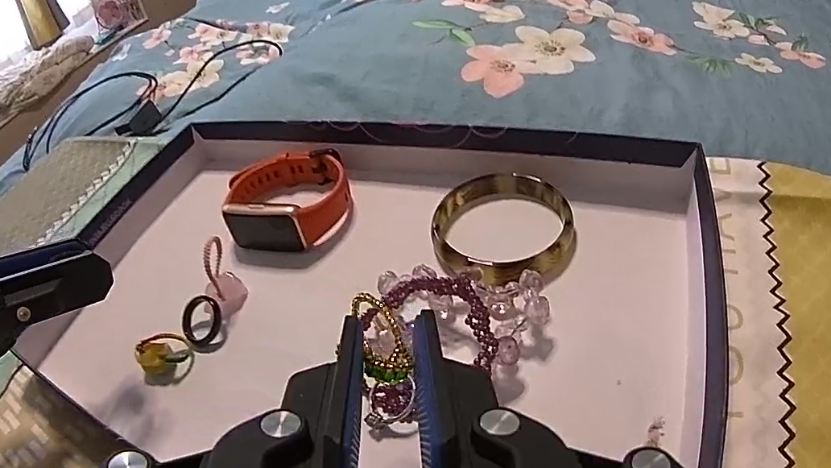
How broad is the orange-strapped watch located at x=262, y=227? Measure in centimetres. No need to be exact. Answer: 6 centimetres
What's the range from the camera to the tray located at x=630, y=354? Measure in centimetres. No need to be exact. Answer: 15 centimetres
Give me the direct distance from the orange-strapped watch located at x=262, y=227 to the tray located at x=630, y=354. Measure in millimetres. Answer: 165 millimetres
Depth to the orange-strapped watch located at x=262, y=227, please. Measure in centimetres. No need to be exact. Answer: 23 centimetres
